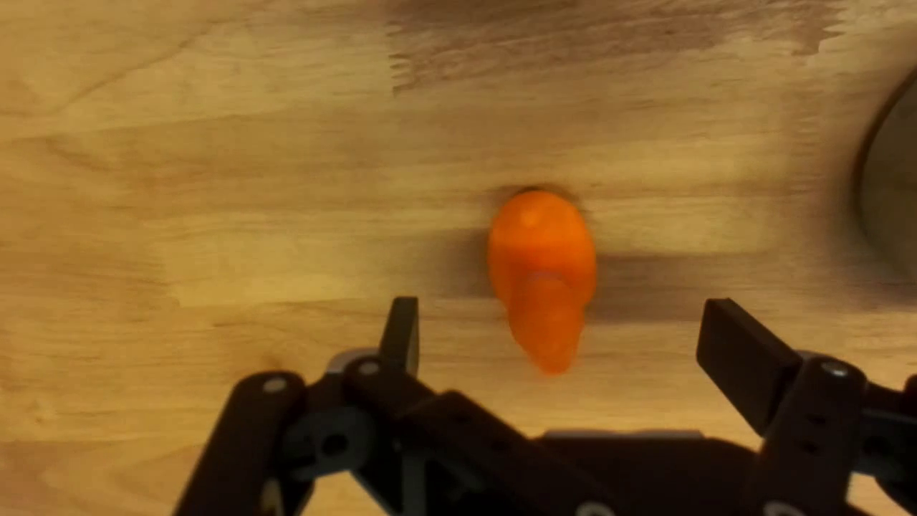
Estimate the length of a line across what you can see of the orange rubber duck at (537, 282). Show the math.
Actual size ≈ 3.6 cm
Edge pixels: (491, 282), (596, 282)
Size in the image = 596 - 491 = 105 px
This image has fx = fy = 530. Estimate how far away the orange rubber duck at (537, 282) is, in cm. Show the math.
Distance from the camera = focal length · actual size / size in the image = 530 · 3.6 / 105 = 18.2 cm
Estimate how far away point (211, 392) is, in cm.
24.8
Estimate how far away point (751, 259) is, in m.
0.189
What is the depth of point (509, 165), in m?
0.183
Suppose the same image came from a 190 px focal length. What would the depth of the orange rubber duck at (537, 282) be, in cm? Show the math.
Distance from the camera = focal length · actual size / size in the image = 190 · 3.6 / 105 = 6.5 cm
